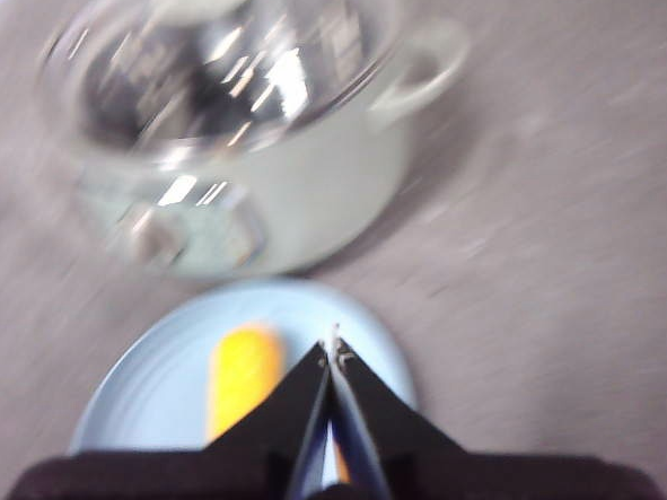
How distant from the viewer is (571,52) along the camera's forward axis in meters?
0.499

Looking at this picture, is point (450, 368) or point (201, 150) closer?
point (201, 150)

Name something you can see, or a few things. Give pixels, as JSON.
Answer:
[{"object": "lid", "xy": [216, 69]}]

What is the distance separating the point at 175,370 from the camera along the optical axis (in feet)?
1.131

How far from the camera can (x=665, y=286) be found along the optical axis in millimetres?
338

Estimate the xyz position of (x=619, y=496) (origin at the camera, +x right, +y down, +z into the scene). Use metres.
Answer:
(0.030, 0.026, 0.053)

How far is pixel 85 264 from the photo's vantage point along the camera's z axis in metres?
0.424

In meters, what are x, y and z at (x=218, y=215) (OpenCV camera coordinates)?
(-0.068, -0.021, 0.301)

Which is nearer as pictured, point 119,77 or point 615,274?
point 615,274

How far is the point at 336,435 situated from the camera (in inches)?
4.55

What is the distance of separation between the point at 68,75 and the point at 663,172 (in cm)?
44.3

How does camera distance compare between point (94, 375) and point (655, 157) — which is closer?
point (94, 375)

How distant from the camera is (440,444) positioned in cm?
8.2

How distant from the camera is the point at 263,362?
0.304 meters

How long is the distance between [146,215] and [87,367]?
0.135 m

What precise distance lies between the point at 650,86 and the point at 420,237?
0.853 feet

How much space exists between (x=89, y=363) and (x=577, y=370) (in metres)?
0.328

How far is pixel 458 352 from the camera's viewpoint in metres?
0.332
